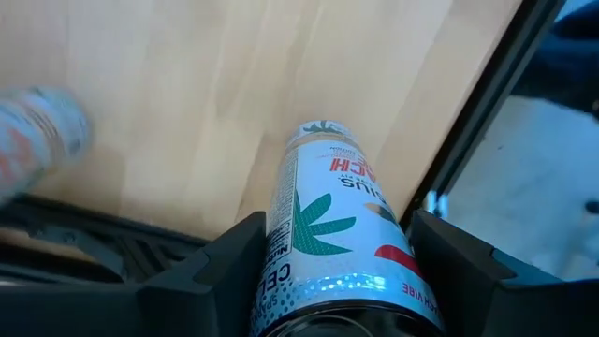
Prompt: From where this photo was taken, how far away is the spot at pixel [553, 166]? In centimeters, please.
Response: 121.1

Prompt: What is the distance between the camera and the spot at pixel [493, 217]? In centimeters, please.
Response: 129.5

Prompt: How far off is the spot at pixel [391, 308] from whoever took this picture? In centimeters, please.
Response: 6.8

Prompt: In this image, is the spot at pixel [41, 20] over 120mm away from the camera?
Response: Yes

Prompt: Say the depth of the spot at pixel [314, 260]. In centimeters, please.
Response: 7.8

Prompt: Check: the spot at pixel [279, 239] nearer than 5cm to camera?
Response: No

